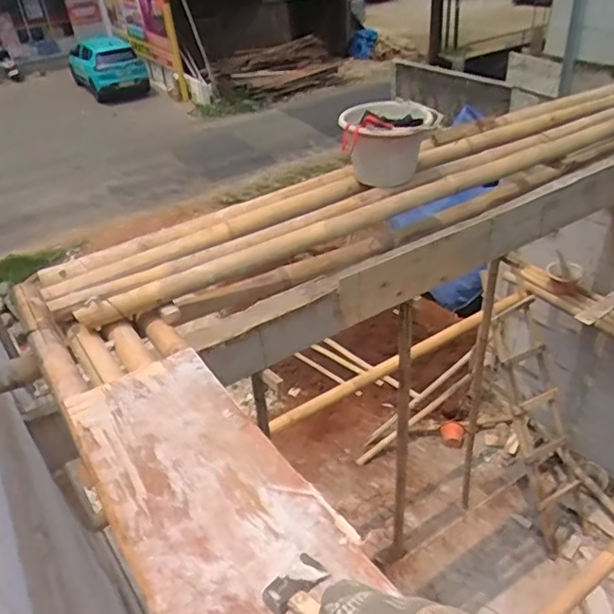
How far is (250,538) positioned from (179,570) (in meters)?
0.118

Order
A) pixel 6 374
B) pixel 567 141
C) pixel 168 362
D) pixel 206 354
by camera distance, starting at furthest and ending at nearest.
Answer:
pixel 206 354
pixel 567 141
pixel 6 374
pixel 168 362

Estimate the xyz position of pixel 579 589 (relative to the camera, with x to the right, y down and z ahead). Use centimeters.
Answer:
(114.4, 118.7, 234.4)

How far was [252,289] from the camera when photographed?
6.091 feet

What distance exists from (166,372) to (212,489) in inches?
13.74

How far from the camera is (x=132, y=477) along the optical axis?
39.72 inches

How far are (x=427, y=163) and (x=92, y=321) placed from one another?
1341 mm

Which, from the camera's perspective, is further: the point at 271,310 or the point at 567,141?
the point at 271,310

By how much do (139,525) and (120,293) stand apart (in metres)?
0.669

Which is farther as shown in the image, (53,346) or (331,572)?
(53,346)

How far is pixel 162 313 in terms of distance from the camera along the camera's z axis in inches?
58.41

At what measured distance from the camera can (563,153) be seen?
1937mm

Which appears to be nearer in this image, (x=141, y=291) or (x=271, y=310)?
(x=141, y=291)

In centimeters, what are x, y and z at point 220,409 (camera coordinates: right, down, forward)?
(-17.9, 21.2, 115.7)

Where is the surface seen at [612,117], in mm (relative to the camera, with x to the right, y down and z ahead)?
(1049, -649, 1913)

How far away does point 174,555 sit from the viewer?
2.894ft

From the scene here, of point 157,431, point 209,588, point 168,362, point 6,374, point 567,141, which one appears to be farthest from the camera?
point 567,141

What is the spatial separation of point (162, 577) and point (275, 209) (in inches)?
45.30

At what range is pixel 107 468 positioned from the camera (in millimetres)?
1028

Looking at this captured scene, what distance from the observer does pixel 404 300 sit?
2935mm

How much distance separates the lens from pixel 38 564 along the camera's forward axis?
3.856ft

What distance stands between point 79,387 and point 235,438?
408 millimetres

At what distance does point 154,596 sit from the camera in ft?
2.728
